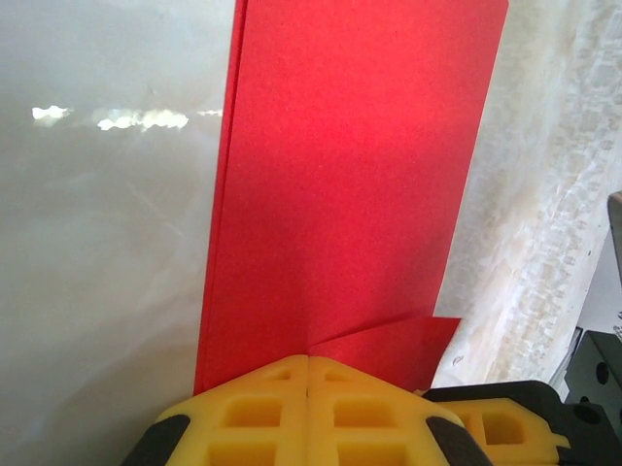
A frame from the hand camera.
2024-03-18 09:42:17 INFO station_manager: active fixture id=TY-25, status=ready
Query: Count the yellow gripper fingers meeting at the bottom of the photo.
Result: Two fingers
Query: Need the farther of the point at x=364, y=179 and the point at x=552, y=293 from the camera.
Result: The point at x=552, y=293.
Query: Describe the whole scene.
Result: A red, paper-like sheet lies on a pale, glossy surface, with one corner folded or lifted near the gripper. Yellow gripper fingers with rectangular openings meet at the bottom of the view. To the right is a whitish, textured strip, with some dark hardware at the edge.
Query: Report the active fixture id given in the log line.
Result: TY-25
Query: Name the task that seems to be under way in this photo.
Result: Gripping or folding red paper
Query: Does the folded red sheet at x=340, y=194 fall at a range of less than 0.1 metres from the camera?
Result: Yes.
